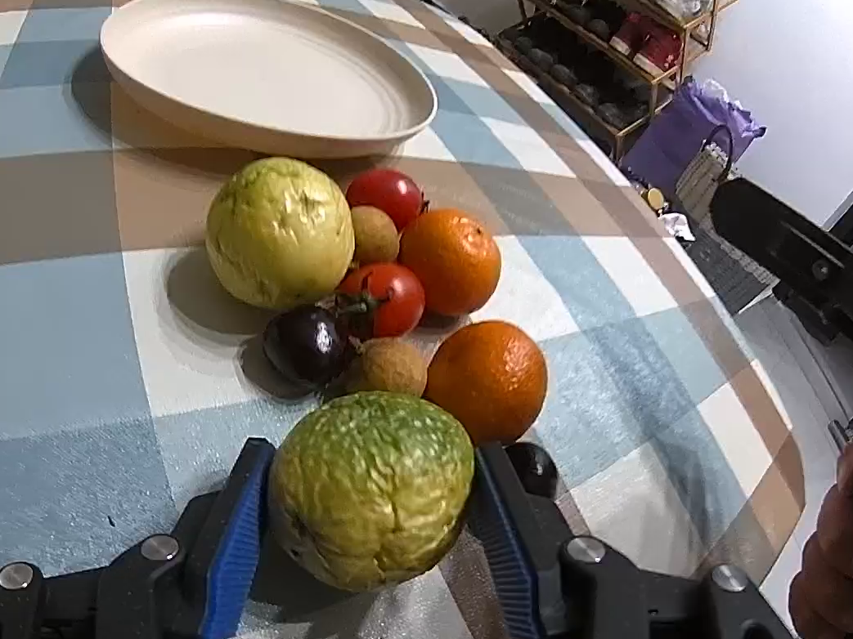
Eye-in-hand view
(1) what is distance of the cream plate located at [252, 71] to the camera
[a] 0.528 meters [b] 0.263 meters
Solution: b
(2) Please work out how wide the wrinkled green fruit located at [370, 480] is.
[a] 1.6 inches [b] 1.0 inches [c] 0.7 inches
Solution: a
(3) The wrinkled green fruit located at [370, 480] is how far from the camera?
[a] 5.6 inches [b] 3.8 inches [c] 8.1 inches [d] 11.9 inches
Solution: b
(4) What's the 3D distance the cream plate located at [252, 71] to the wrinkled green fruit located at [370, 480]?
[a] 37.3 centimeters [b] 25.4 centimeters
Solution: b
